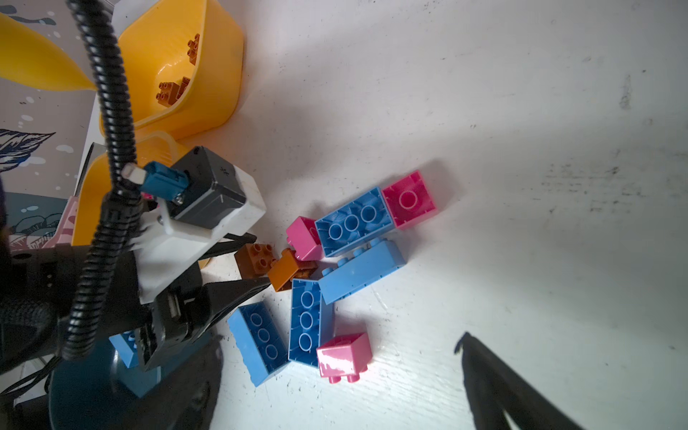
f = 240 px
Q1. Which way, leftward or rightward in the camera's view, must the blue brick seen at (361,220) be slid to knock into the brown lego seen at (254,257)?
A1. leftward

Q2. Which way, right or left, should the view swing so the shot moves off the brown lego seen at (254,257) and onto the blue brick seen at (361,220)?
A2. right

